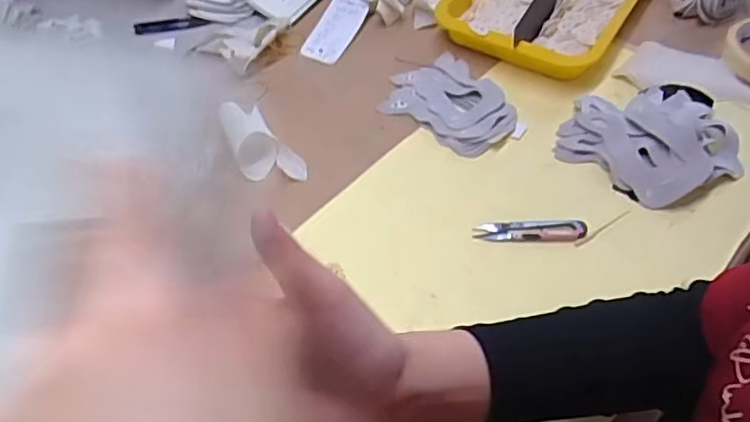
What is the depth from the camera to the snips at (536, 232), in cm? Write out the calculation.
Opposite edges: (473, 230), (587, 230)
True span parallel to the image plane ≈ 10.7 cm
Span in the image = 587 − 473 = 114 px
Focal length ≈ 610 px
Distance from the camera = focal length × true span ÷ span in the image = 610 × 10.7 ÷ 114 = 57.3 cm
